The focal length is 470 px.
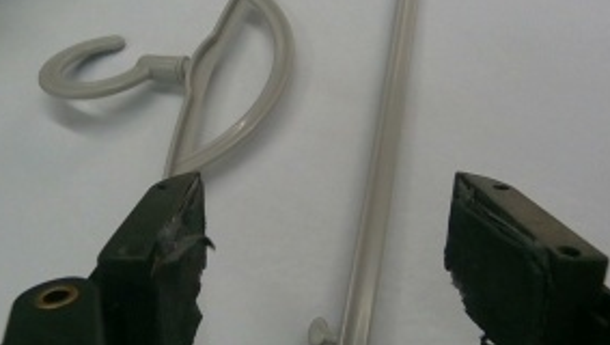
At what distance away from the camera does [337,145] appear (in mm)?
211

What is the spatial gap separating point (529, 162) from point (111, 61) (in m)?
0.219

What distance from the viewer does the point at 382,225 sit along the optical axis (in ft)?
0.615

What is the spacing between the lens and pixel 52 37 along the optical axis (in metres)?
0.279

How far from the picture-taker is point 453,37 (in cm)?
23.5

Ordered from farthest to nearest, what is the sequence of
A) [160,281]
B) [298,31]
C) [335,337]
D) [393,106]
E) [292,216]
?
1. [298,31]
2. [393,106]
3. [292,216]
4. [335,337]
5. [160,281]

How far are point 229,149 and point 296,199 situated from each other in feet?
0.133

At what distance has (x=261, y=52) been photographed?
0.248 m

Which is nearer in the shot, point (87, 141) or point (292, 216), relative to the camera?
point (292, 216)

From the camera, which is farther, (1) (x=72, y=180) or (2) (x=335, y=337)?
(1) (x=72, y=180)

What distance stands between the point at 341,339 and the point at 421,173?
2.98 inches

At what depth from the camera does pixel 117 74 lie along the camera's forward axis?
254mm

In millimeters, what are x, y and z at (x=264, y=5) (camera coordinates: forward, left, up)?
(260, 23, 92)

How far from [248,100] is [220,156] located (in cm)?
3.6

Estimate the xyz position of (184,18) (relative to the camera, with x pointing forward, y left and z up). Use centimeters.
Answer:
(27.2, 7.1, 9.0)

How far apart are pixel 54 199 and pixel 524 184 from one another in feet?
0.679

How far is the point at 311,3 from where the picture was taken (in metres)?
0.263

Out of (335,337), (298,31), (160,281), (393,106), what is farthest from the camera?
(298,31)

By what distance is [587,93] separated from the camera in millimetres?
208

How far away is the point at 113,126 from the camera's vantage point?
0.235 m

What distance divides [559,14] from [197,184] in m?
0.218

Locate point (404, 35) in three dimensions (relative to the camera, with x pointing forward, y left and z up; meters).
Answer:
(0.239, -0.050, 0.069)

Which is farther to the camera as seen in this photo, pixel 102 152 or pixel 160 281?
pixel 102 152
